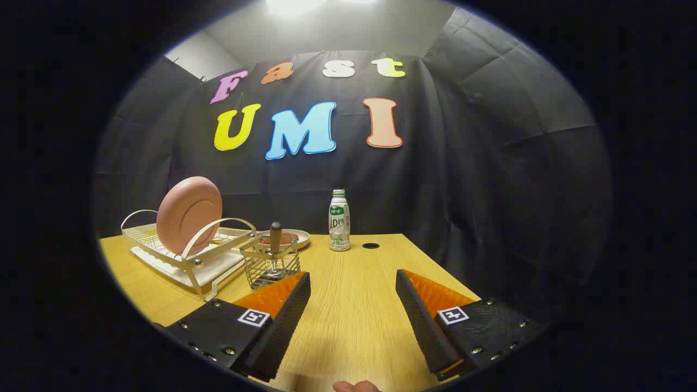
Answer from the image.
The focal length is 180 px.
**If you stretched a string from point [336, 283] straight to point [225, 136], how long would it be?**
Best guess: 1001 millimetres.

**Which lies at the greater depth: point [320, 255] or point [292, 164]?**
I'd go with point [292, 164].

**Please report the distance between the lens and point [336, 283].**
Looks like 296 millimetres.

